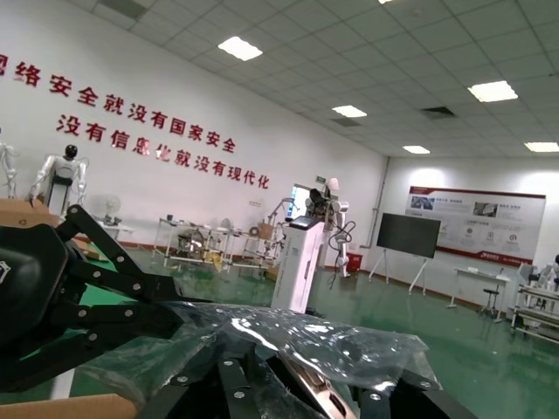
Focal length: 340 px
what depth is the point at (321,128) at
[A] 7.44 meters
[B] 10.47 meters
A

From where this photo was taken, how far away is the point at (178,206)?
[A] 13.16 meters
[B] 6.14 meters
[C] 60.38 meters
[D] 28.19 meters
B

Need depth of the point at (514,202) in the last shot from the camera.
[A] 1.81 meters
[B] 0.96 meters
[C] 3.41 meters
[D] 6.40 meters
D

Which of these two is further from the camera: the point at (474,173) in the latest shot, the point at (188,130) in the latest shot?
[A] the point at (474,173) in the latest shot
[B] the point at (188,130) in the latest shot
A

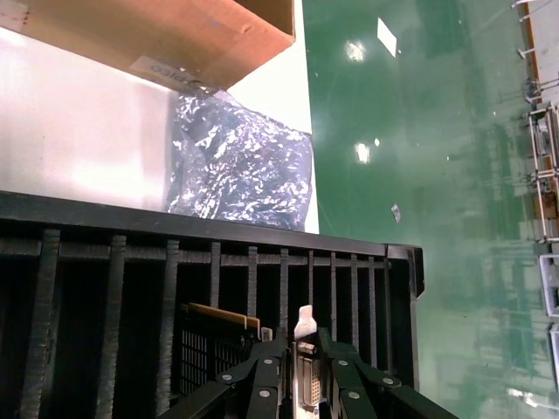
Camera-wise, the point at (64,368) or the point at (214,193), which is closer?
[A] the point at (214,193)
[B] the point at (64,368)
B

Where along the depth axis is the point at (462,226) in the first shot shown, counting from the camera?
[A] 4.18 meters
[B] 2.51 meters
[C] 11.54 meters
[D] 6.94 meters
D

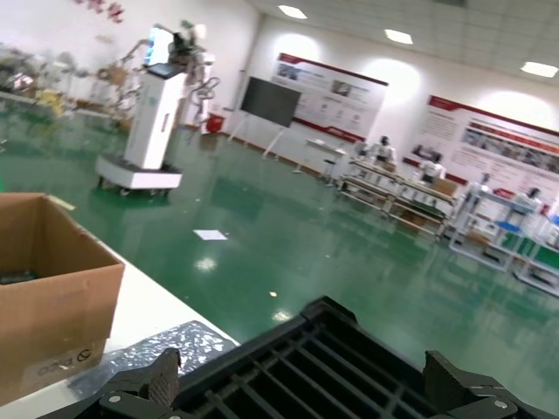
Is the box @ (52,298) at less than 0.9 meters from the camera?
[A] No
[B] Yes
B

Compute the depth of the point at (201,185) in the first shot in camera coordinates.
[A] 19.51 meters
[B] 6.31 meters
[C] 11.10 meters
B

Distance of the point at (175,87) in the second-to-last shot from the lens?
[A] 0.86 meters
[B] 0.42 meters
B

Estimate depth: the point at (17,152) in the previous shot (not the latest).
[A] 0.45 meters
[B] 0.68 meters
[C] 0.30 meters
C

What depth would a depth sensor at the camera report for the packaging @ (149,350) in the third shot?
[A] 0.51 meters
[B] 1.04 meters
A

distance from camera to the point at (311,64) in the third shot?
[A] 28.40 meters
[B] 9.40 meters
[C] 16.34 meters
B

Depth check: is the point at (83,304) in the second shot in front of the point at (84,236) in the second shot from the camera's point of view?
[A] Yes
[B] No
B

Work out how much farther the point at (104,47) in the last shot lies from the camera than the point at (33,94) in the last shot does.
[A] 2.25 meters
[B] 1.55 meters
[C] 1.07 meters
B

